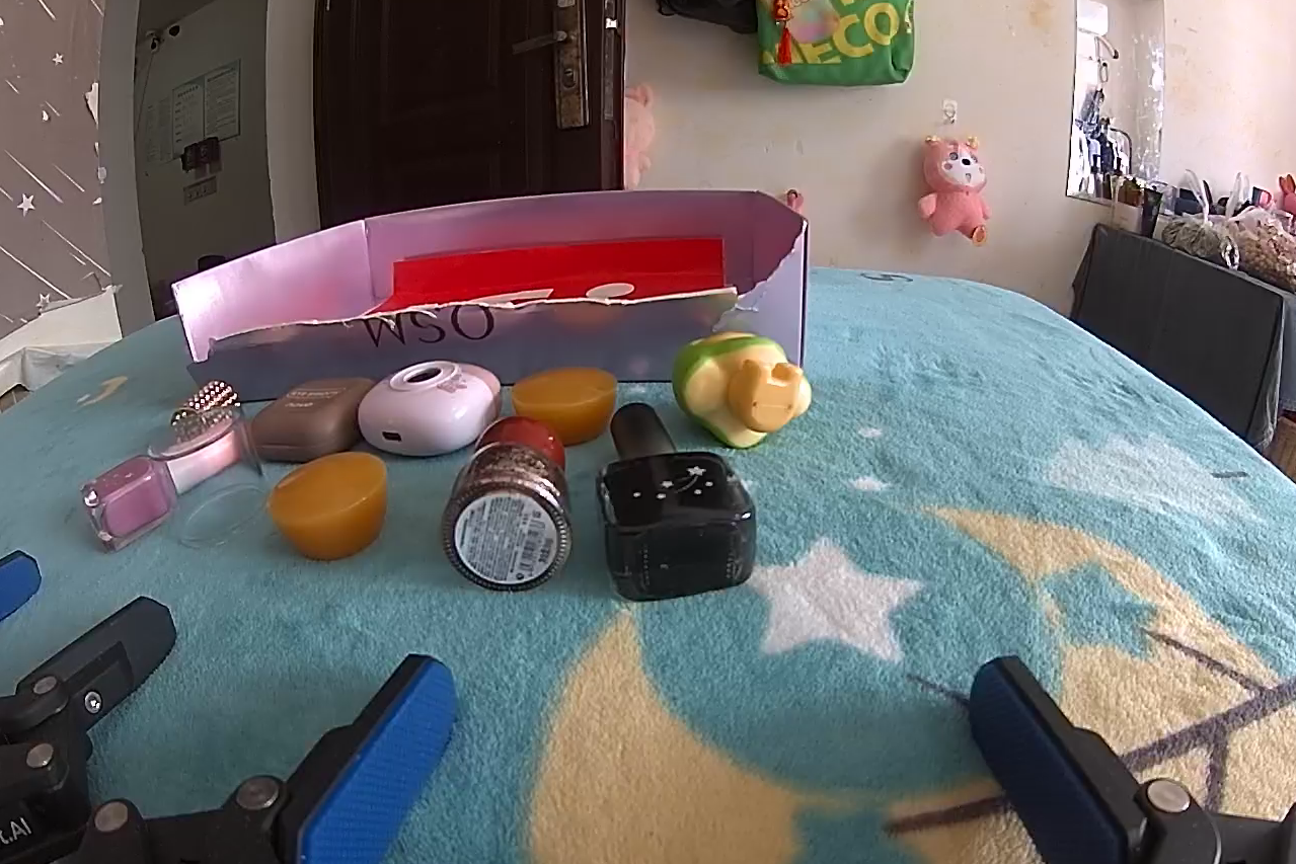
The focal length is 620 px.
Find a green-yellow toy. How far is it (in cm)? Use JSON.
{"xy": [736, 385], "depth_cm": 19.0}
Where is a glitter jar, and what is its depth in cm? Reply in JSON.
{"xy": [505, 527], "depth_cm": 13.3}
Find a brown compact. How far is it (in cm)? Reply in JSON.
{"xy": [313, 421], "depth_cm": 18.9}
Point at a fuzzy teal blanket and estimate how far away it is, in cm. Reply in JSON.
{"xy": [707, 847], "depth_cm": 8.5}
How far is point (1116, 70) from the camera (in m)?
1.031
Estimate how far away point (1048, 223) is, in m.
1.251
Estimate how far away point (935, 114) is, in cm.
114.3
